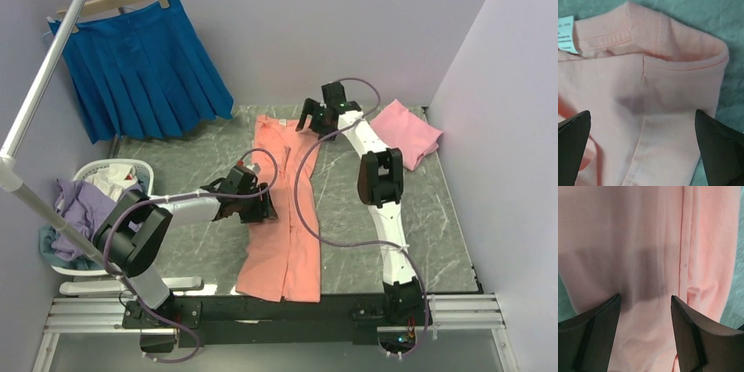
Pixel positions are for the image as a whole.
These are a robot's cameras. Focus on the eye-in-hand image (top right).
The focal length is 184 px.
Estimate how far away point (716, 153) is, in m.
0.10
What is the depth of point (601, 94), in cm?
17.6
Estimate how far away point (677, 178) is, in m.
0.18
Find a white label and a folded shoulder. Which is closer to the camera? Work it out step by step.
White label: at (566, 34), depth ~ 17.6 cm
Folded shoulder: at (672, 87), depth ~ 14.1 cm
Depths: 14.1 < 17.6
Answer: folded shoulder
